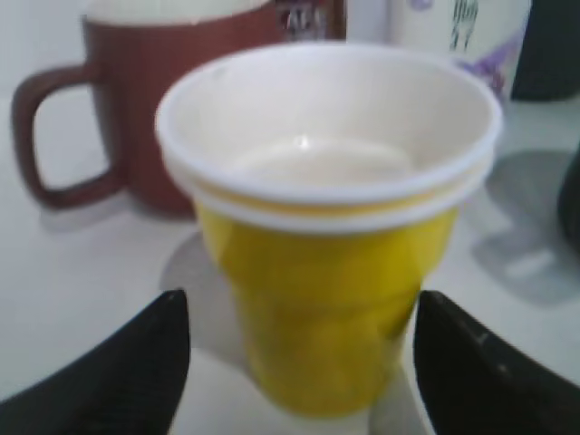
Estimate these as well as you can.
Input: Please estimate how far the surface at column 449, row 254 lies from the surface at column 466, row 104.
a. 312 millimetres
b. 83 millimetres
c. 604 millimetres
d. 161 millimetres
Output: b
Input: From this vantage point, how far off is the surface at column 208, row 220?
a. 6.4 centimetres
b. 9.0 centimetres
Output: b
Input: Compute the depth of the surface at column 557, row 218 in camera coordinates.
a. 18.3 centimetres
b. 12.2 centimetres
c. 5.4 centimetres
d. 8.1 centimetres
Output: a
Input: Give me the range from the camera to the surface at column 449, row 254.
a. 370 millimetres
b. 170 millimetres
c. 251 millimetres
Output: b
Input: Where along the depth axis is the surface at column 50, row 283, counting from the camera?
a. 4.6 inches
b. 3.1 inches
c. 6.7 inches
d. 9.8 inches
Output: c
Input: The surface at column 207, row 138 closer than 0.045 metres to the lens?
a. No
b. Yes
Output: a
